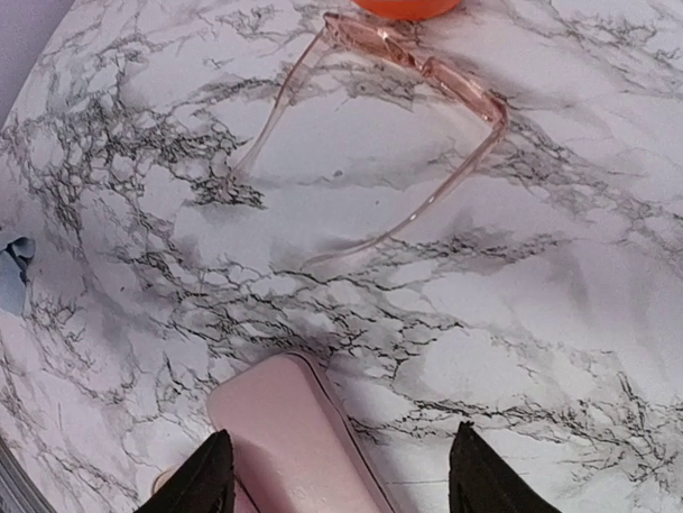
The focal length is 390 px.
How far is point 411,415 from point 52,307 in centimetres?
34.9

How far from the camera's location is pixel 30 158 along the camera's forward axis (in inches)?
14.81

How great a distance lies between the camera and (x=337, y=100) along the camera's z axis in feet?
0.863

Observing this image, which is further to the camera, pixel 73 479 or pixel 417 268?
pixel 73 479

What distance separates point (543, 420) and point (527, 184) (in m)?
0.142

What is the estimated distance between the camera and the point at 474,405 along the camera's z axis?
0.203 meters

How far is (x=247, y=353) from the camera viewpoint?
0.246 metres

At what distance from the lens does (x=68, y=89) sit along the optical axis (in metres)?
0.378

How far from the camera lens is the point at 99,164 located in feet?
1.066

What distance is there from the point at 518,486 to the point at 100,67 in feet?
1.704

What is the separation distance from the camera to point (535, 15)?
235 mm

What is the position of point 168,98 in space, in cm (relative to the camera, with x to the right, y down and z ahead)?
(-15.9, -14.6, 31.3)

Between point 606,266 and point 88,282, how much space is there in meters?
0.404

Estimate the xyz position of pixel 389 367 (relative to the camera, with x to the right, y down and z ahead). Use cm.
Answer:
(2.8, 6.5, 22.1)

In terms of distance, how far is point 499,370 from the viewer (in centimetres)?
20.4

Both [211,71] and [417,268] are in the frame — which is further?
[211,71]

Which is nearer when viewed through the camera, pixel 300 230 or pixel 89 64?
pixel 300 230
